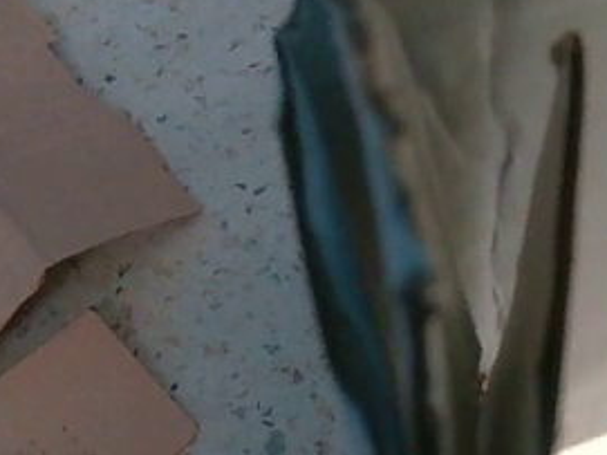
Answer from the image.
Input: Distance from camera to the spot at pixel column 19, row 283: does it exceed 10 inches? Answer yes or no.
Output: no
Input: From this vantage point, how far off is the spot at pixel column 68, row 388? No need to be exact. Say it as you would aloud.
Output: seven inches
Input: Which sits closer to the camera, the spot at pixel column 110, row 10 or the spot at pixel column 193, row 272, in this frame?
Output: the spot at pixel column 193, row 272
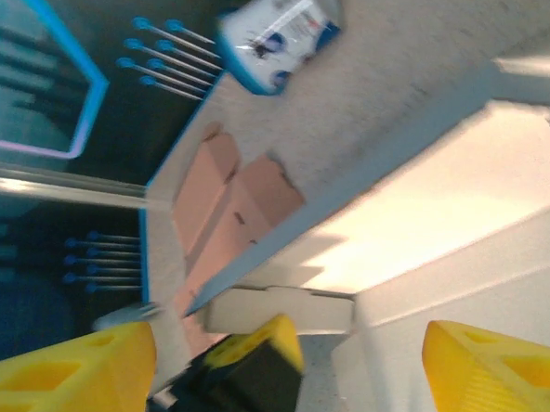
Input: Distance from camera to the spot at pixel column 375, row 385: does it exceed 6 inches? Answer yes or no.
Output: yes
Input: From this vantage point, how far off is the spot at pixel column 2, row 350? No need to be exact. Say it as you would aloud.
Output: twenty-three inches
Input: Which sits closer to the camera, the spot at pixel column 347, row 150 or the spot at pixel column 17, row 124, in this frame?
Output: the spot at pixel column 347, row 150
